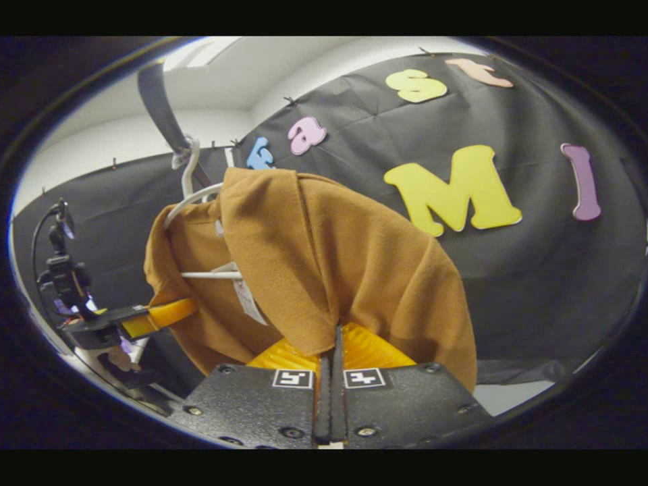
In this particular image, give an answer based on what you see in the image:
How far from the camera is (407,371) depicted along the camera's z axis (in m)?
0.06

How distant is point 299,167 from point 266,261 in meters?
0.76

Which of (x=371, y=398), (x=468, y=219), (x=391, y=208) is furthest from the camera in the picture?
(x=391, y=208)

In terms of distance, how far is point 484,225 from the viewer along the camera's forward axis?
15.20 inches

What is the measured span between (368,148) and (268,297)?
0.60 meters

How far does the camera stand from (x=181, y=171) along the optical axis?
89.9 cm

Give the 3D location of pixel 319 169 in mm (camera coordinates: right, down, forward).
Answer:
(-17, -312, 712)

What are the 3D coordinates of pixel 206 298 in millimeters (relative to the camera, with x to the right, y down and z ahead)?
(-115, 58, 166)

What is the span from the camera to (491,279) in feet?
1.33

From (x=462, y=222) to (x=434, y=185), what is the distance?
130mm

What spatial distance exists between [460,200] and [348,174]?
1.204ft

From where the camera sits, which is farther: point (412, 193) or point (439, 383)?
point (412, 193)

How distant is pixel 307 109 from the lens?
2.107ft

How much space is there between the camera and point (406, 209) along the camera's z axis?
543 mm

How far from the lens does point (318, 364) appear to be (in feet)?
0.28

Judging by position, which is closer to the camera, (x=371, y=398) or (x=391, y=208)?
(x=371, y=398)

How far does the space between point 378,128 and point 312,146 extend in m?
0.28

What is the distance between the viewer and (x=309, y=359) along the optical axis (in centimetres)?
8.8

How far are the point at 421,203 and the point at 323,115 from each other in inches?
19.92

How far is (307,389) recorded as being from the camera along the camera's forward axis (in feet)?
0.19

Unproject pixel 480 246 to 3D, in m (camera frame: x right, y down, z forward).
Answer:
(0.411, 0.000, 0.415)

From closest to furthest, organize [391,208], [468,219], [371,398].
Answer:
[371,398] → [468,219] → [391,208]

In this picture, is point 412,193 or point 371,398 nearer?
point 371,398
